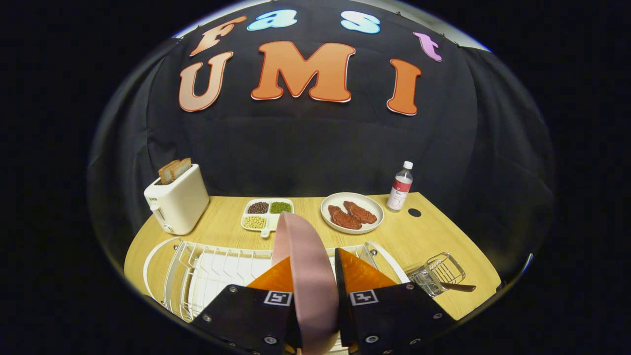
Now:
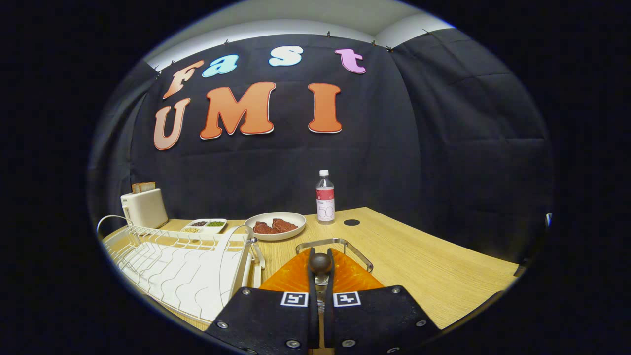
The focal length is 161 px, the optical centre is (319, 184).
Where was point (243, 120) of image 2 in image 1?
[314, 83]
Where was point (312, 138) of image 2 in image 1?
[388, 116]
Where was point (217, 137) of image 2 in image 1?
[276, 99]
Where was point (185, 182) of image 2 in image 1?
[228, 151]
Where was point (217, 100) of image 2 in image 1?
[276, 55]
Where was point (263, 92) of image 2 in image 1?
[340, 55]
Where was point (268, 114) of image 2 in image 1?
[345, 80]
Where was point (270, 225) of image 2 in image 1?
[345, 210]
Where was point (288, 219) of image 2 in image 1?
[361, 204]
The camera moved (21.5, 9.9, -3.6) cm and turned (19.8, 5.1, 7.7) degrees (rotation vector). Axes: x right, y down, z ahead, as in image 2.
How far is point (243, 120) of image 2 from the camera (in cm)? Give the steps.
In image 1: (314, 83)
Lens distortion: too large to triangulate
Estimated depth ≈ 58.1 cm
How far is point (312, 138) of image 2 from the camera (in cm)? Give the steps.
In image 1: (388, 116)
Lens distortion: too large to triangulate
Estimated depth ≈ 65.4 cm
